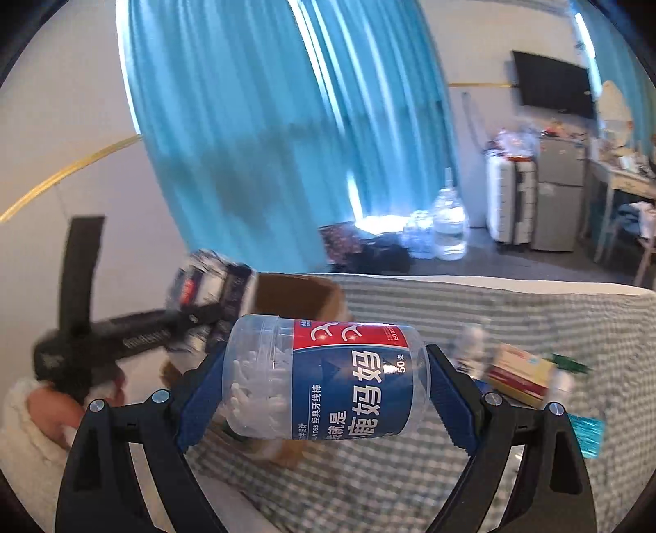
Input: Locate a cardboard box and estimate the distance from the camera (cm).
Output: <295, 295>, 44.0 cm
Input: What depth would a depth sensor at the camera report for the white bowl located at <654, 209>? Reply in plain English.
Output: I can't see the white bowl here.
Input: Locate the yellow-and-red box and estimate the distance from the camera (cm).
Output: <521, 377>, 26.7 cm
